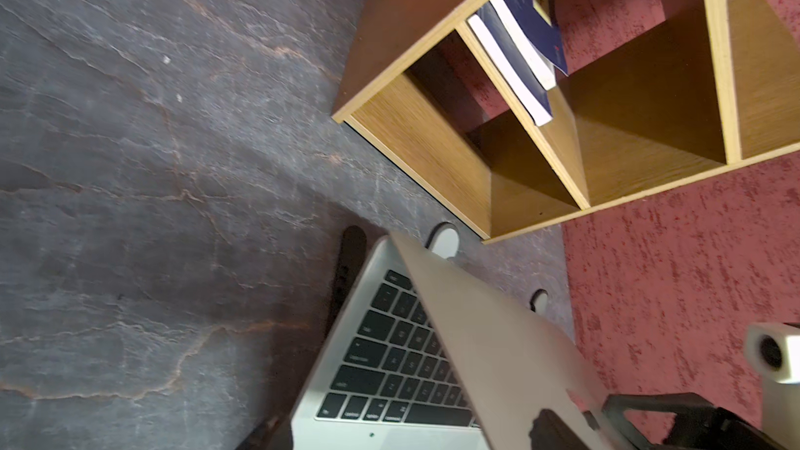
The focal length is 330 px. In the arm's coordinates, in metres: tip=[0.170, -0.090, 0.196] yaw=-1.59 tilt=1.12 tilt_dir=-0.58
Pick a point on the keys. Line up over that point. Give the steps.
Keys: pixel (396, 357)
Going straight down, the gripper lands at: (192, 404)
Gap right in the image ≈ 0.098 m
Gap up in the image ≈ 0.028 m
Image right, in the arm's axes = (cos(yaw), sin(yaw)) = (cos(-1.59), sin(-1.59)) = (-0.019, -1.000)
Image up, in the arm's axes = (-sin(yaw), cos(yaw)) = (1.000, -0.019)
Move = gap right * image right + gap up * image up = 0.098 * (-0.019, -1.000) + 0.028 * (1.000, -0.019) = (0.026, -0.099) m
Target = tip + move = (0.170, -0.090) + (0.026, -0.099) = (0.196, -0.189) m
Distance to move = sqrt(0.026^2 + (-0.099)^2) = 0.102 m
Lined up to begin with (within 0.02 m)? 0.102 >= 0.02, so no
